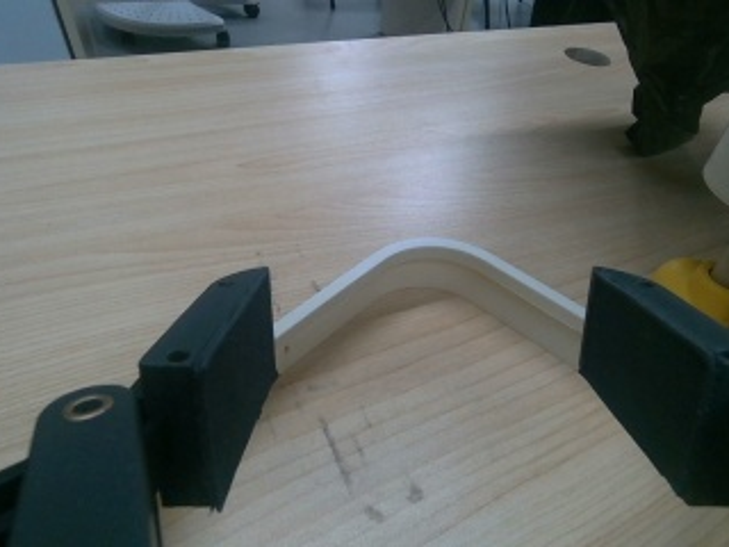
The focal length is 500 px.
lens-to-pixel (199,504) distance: 7.1 cm
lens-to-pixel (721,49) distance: 27.8 cm
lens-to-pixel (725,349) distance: 7.0 cm
